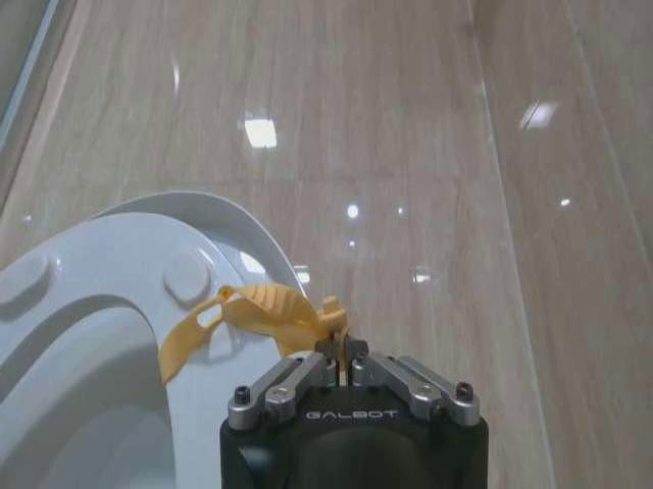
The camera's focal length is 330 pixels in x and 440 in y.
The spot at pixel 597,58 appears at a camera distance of 35.8cm.
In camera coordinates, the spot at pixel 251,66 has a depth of 79.2cm.
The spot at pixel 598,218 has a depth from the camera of 36.1cm.
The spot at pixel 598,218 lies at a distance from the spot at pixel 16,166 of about 109.0cm.
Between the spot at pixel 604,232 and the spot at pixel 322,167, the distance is 46.7cm.
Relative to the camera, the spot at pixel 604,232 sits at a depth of 35.0cm.
